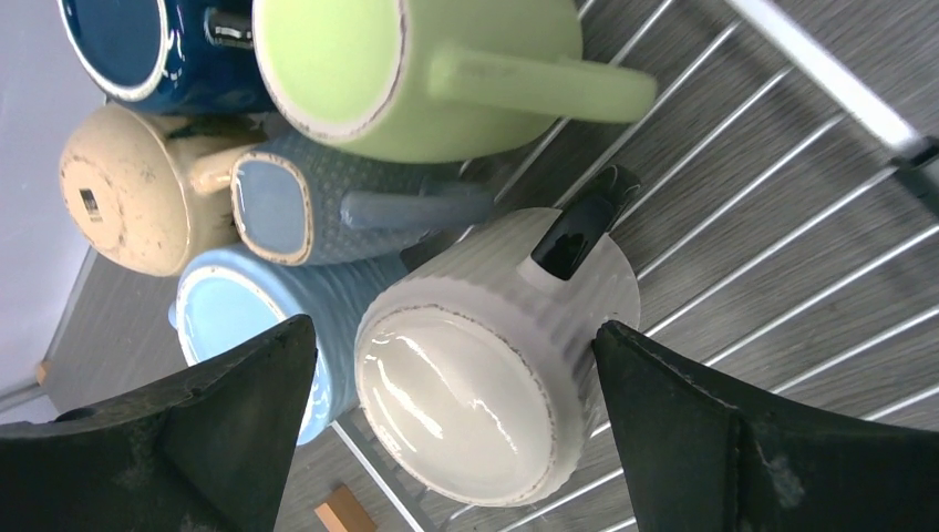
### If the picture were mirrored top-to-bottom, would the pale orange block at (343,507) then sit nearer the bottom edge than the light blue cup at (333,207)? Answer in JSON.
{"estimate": "no"}

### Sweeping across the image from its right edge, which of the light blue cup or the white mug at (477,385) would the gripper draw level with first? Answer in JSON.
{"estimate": "the white mug"}

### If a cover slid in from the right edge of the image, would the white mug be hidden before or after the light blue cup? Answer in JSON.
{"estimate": "before"}

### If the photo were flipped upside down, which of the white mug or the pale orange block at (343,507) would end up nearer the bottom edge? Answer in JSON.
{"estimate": "the white mug"}

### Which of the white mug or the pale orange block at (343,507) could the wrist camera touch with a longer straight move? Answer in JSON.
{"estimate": "the pale orange block"}

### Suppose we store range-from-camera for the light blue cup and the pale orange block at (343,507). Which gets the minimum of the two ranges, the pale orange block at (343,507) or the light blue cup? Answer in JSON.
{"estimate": "the light blue cup"}

